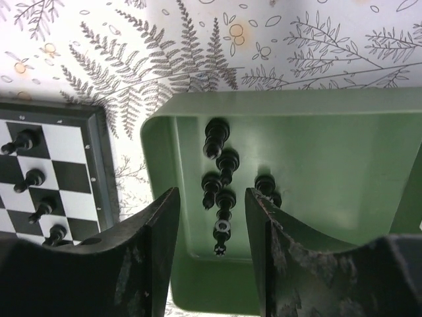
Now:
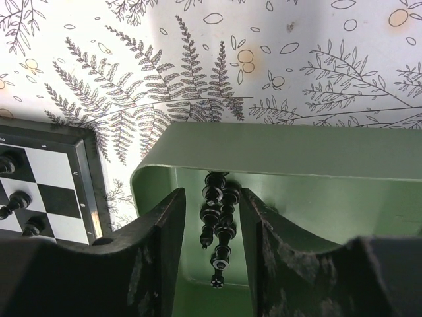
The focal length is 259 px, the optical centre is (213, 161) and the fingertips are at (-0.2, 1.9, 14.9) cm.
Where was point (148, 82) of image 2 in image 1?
[152, 59]
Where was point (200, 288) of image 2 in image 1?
[203, 264]
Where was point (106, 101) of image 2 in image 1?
[115, 79]
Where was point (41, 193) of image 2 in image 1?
[55, 169]
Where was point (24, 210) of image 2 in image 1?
[38, 188]
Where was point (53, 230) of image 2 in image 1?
[65, 208]
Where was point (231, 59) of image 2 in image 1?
[223, 33]
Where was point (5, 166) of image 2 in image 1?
[24, 142]
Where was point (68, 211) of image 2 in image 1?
[80, 187]
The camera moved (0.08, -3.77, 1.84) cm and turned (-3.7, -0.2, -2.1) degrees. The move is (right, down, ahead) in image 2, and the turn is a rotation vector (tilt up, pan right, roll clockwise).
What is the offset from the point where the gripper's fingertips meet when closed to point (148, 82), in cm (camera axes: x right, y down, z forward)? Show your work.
Match in image 1: (152, 59)
Lens distortion: small
With the camera's turn undone = (152, 59) rotated by (3.7, 0.2, 2.1) degrees = (155, 37)
Parallax in y = 37 - 82 = -45 px
Pixels from centre = 37 - 161 = -124 px
Depth = (focal length * move down - pixels from centre * move ahead) / parallax = (259 * (-3.77) - (-124) * 1.84) / (-45) = (-976.43 - (-228.16)) / (-45) = -748.27 / (-45) = 16.6 cm
Right of the camera = (x - centre x) * depth / focal length = (148 - 213) * 16.6 / 259 = -4.2 cm
Down from the camera = (y - centre y) * depth / focal length = (82 - 161) * 16.6 / 259 = -5.1 cm
Offset = (right, down, depth) - fingertips = (-4.2, -5.1, 16.6) - (-0.2, 1.9, 14.9) = (-4.0, -7.0, 1.7) cm
Between the fingers? no
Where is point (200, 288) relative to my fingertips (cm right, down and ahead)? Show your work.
Match in image 1: (203, 264)
Lens distortion: small
With the camera's turn undone = (203, 264) rotated by (3.7, 0.2, 2.1) degrees = (201, 245)
Parallax in y = 245 - 288 = -43 px
Pixels from centre = 245 - 161 = 84 px
Depth = (focal length * move down - pixels from centre * move ahead) / parallax = (259 * (-3.77) - 84 * 1.84) / (-43) = (-976.43 - 154.56) / (-43) = -1130.99 / (-43) = 26.3 cm
Right of the camera = (x - centre x) * depth / focal length = (200 - 213) * 26.3 / 259 = -1.3 cm
Down from the camera = (y - centre y) * depth / focal length = (288 - 161) * 26.3 / 259 = 12.9 cm
Offset = (right, down, depth) - fingertips = (-1.3, 12.9, 26.3) - (-0.2, 1.9, 14.9) = (-1.1, 11.0, 11.4) cm
Between the fingers? no
